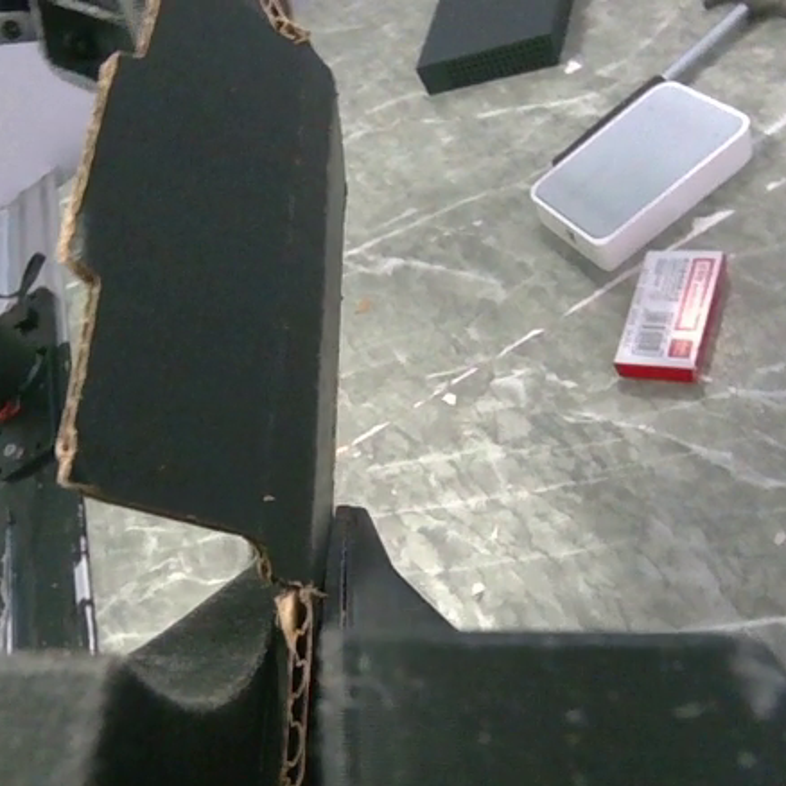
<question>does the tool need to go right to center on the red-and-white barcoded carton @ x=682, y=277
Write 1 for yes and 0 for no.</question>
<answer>1</answer>
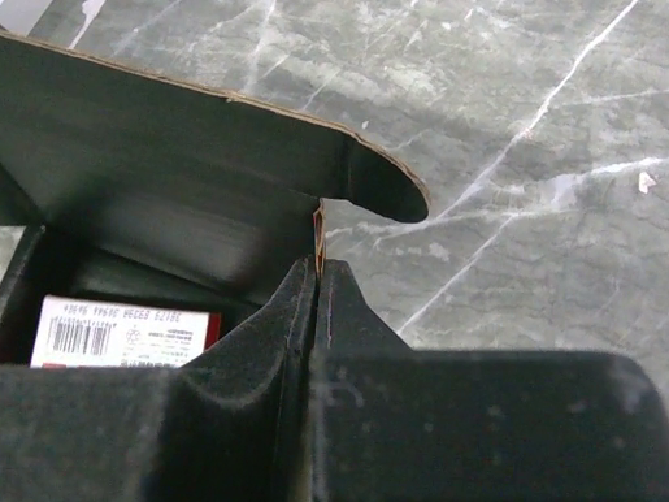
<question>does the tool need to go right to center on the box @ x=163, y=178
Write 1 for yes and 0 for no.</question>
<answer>0</answer>
